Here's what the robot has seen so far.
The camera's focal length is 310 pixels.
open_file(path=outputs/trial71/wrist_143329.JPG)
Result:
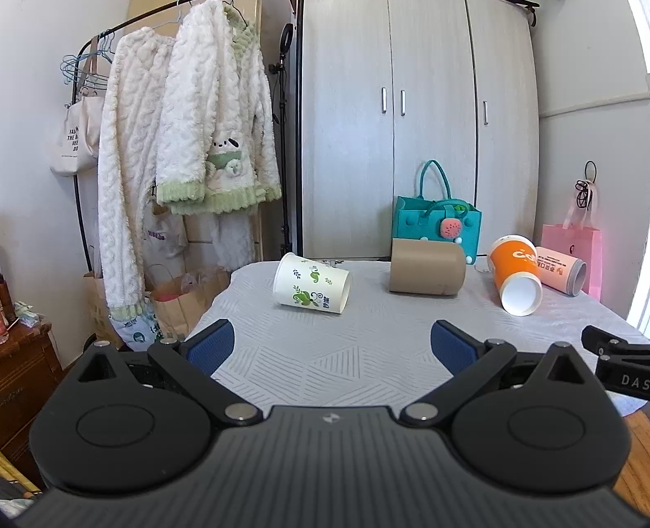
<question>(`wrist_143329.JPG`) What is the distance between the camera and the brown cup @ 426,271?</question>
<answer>approximately 385 millimeters</answer>
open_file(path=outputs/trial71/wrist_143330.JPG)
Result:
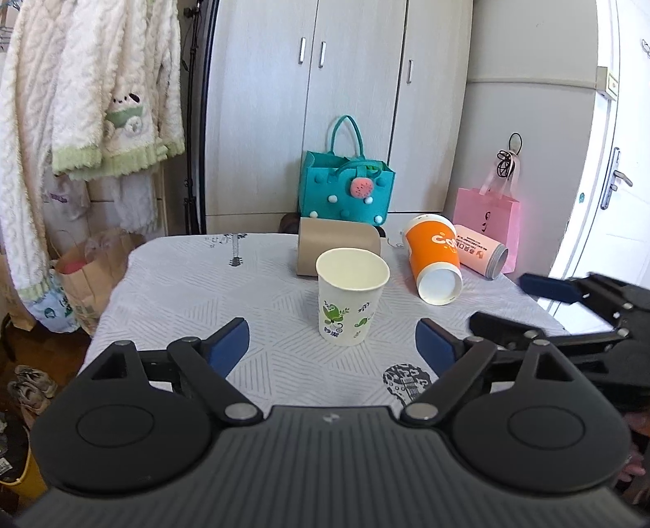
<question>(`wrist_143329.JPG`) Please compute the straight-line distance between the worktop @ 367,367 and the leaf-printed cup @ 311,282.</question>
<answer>approximately 120 millimeters</answer>
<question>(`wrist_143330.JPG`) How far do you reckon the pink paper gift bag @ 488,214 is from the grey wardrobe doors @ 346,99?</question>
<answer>approximately 655 millimeters</answer>
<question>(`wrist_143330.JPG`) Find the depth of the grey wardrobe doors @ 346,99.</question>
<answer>approximately 965 millimeters</answer>
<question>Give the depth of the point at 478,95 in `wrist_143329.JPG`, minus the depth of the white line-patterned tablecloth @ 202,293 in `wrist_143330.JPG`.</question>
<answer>625 millimeters</answer>
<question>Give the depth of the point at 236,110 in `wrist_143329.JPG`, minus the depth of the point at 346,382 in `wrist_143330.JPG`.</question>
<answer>451 millimeters</answer>
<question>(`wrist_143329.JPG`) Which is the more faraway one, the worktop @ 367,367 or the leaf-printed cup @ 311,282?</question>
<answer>the leaf-printed cup</answer>
